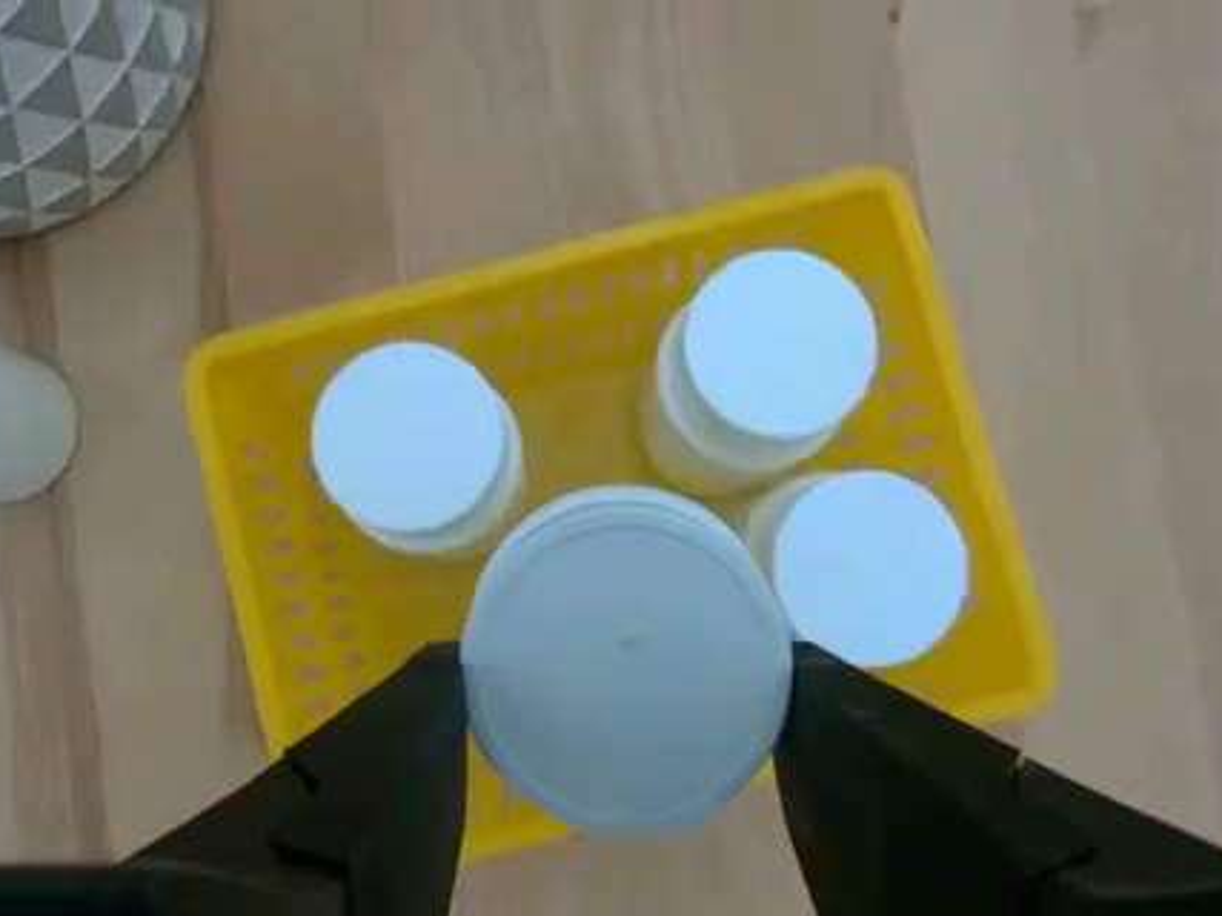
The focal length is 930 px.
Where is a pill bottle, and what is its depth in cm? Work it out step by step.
Pixel: (628, 656)
Edge pixels: (626, 488), (626, 831)
Size in the image = 831 - 488 = 343 px
True size ~ 3.6 cm
Distance = focal length * true size / size in the image = 930 * 3.6 / 343 = 9.8 cm
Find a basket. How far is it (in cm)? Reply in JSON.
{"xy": [270, 614], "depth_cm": 18.5}
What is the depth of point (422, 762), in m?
0.08
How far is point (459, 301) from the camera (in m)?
0.19
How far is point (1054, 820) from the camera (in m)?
0.06
